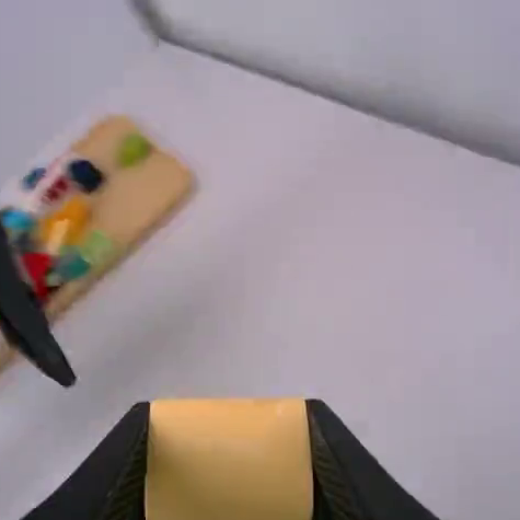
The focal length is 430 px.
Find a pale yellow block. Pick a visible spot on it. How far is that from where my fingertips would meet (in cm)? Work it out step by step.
Where the fingertips would meet: pixel (233, 425), depth ≈ 9.5 cm
Pale yellow block: pixel (230, 460), depth ≈ 7.9 cm
Ahead = object depth - fingertip depth = 7.9 - 9.5 = -1.6 cm
Right of the fingertips ≈ -0.1 cm
Down from the fingertips ≈ 0.1 cm
Distance = √(ahead² + right² + down²) = √((-1.6)² + (-0.1)² + 0.1²) = 1.6 cm
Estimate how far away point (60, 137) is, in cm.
73.4
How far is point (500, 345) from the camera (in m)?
0.270
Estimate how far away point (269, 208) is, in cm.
43.1
